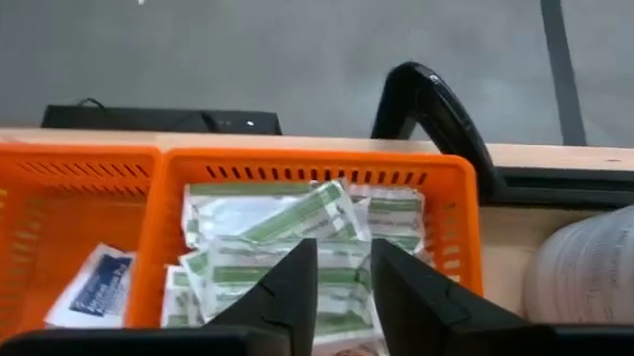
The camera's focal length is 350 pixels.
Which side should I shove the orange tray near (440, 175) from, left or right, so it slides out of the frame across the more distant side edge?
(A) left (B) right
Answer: B
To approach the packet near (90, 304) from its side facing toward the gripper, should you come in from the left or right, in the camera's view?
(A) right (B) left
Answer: A
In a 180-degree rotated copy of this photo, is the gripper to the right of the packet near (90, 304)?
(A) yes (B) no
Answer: B
